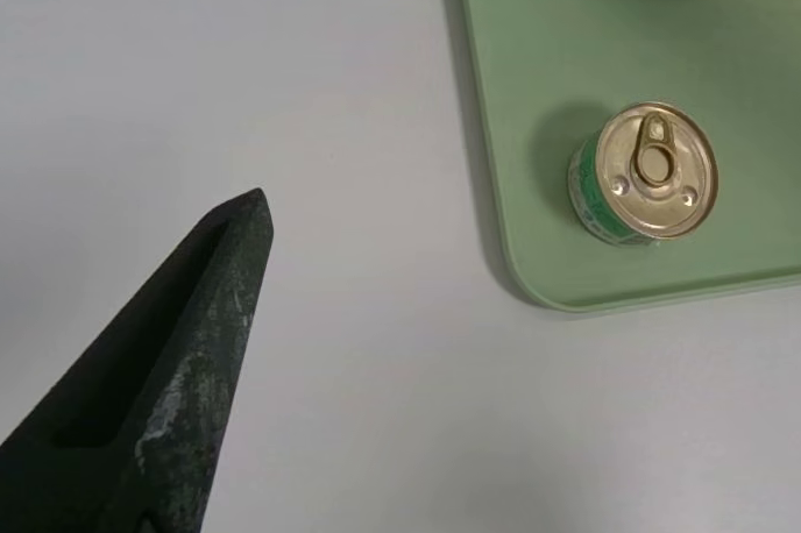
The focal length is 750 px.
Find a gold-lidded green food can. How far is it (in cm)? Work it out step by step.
Pixel: (643, 168)
Endpoints: (569, 186), (713, 160)
Size in the image = √((713 − 569)² + (186 − 160)²) = 146 px
Physical size ≈ 7.1 cm
Depth = focal length × physical size ÷ size in the image = 750 × 7.1 ÷ 146 = 36.5 cm
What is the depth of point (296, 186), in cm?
33.2
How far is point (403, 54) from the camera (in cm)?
36.0
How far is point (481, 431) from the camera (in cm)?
33.9
